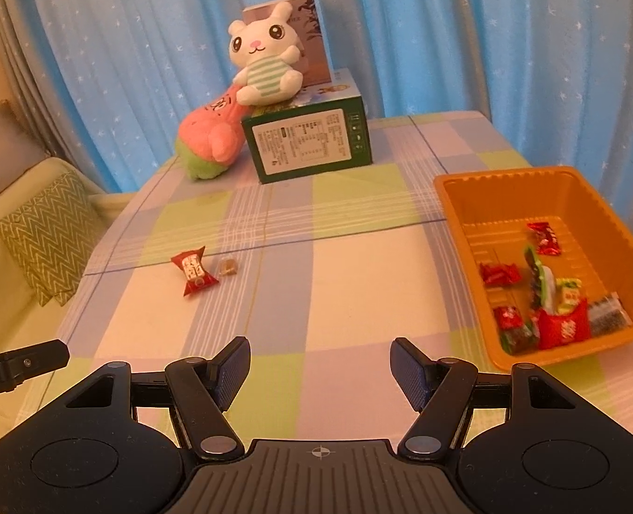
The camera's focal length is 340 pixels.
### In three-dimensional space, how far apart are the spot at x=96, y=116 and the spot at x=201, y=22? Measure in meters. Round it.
About 0.67 m.

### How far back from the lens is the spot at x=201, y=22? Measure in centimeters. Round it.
About 77 cm.

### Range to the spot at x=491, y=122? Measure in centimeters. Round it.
About 70 cm.

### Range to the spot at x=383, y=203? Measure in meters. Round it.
About 0.50 m.

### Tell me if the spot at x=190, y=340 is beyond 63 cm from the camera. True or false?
False.

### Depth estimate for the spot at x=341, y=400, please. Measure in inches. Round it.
About 12 in.

